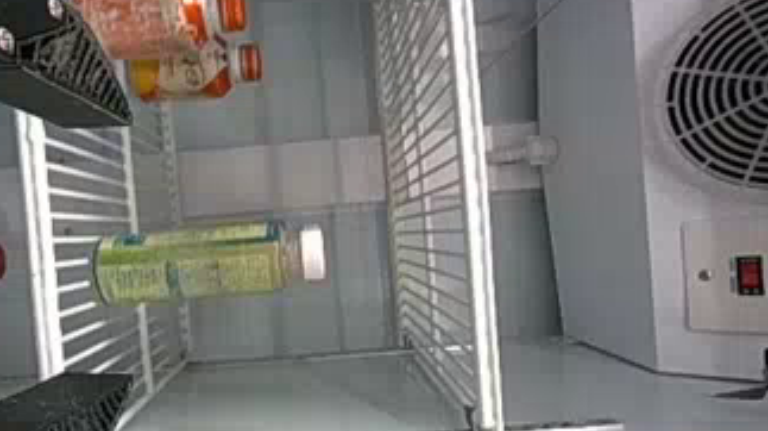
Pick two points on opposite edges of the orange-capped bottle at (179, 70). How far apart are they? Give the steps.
True size ~ 13.0 cm
Endpoints: (131, 74), (261, 64)
Size in the image = sqrt((261 - 131)**2 + (74 - 64)**2) = 130 px
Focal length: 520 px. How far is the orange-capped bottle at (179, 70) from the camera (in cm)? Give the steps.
Depth = focal length * true size / size in the image = 520 * 13.0 / 130 = 52.0 cm
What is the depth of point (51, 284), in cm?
33.4
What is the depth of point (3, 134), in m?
0.669
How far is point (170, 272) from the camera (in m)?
0.394
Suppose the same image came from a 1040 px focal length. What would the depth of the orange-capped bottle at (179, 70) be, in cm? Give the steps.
Depth = focal length * true size / size in the image = 1040 * 13.0 / 130 = 104.0 cm
